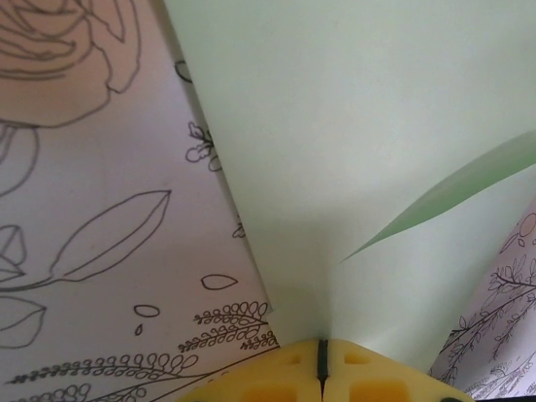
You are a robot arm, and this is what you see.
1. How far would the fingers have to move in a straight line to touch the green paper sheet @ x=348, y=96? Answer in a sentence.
The straight-line distance between the gripper tips and the green paper sheet @ x=348, y=96 is 6.2 centimeters.
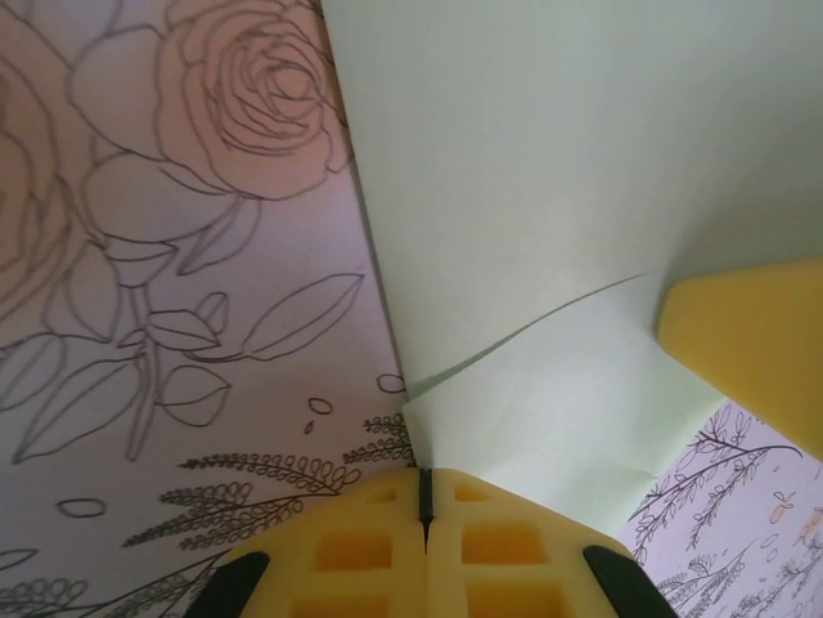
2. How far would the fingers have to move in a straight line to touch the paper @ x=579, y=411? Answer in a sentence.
The straight-line distance between the gripper tips and the paper @ x=579, y=411 is 4.0 centimeters.
